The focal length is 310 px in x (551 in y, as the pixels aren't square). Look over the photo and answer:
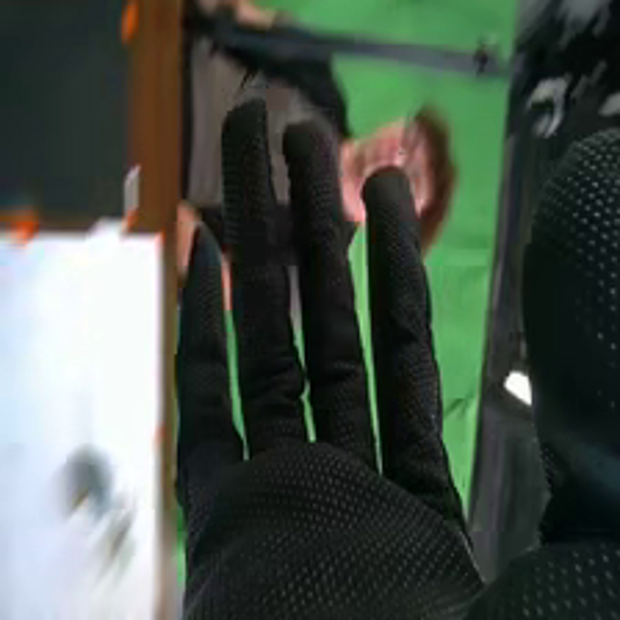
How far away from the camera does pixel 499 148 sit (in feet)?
3.996

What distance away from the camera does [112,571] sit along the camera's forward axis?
326 mm

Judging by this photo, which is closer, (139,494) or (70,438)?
(70,438)

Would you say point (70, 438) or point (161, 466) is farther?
point (161, 466)

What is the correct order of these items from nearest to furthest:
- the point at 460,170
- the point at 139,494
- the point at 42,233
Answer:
1. the point at 42,233
2. the point at 139,494
3. the point at 460,170

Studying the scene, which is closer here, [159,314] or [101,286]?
[101,286]

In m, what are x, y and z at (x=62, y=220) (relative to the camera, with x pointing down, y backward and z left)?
(-0.039, -0.243, 0.197)

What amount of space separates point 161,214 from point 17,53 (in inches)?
8.03

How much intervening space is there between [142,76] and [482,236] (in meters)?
1.308

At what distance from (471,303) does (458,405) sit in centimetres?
27.4

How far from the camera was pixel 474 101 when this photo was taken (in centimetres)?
117.8

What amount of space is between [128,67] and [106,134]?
0.182 ft

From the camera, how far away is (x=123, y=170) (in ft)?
1.043

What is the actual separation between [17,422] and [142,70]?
0.759 ft

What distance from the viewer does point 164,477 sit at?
1.454 ft

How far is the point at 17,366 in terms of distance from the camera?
21.1 centimetres

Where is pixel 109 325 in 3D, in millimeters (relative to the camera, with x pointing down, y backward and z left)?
(10, -305, 200)

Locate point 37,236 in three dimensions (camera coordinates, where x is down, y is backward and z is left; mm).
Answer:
(-29, -221, 197)

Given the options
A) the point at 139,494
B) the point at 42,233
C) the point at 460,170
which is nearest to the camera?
the point at 42,233

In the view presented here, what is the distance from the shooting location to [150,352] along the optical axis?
39.1cm

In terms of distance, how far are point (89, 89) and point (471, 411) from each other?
4.981ft

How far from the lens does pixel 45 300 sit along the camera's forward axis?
9.09 inches

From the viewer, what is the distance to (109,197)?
0.976ft
